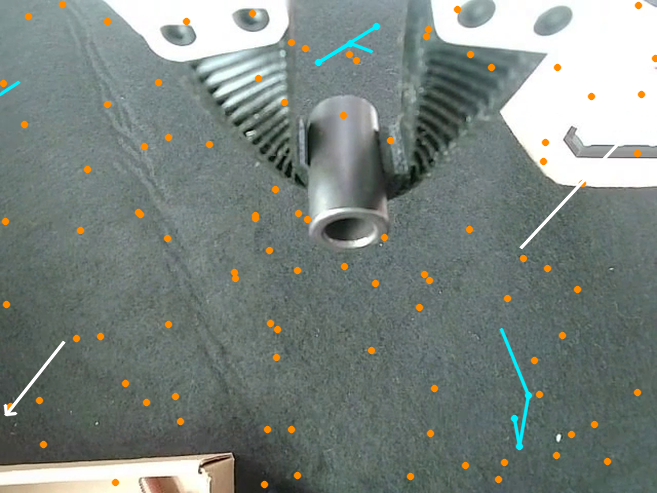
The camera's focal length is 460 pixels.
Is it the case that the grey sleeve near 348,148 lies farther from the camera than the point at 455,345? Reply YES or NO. NO
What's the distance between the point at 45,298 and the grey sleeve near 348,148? 30.3 centimeters
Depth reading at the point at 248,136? 10.6 centimeters
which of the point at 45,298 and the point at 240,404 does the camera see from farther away the point at 45,298
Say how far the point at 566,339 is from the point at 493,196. 8.6 centimeters
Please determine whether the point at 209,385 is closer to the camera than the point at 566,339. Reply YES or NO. NO
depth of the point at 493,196 26.9 centimeters
